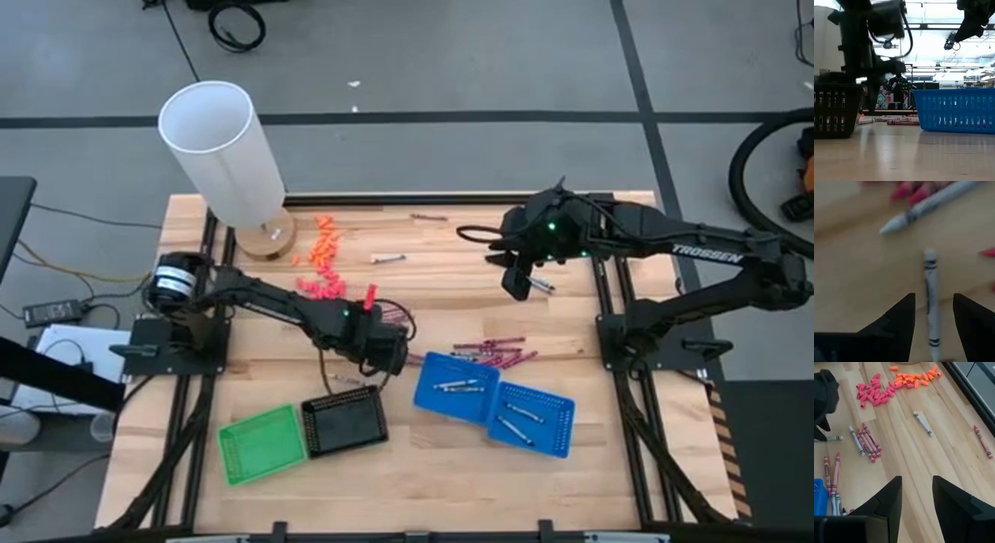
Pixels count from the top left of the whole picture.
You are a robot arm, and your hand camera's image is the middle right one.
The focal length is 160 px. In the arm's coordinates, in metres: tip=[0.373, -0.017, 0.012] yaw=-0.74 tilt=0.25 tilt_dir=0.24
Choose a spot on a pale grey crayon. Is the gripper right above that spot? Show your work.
Pale grey crayon: at (931, 302)
Where the gripper would land: (931, 295)
Offset right in the image: about 0.000 m
Offset up in the image: about -0.006 m
Image right, in the arm's axes = (cos(yaw), sin(yaw)) = (cos(-0.74), sin(-0.74)) = (0.738, -0.674)
Image up, in the arm's axes = (-sin(yaw), cos(yaw)) = (0.674, 0.738)
Move = offset right * image right + offset up * image up = 0.000 * (0.738, -0.674) + (-0.006) * (0.674, 0.738) = (-0.004, -0.004) m
Target = tip + move = (0.373, -0.017) + (-0.004, -0.004) = (0.369, -0.021) m
Length of the move = sqrt((-0.004)^2 + (-0.004)^2) = 0.006 m
Lined up (within 0.02 m)? 0.006 < 0.02, so yes
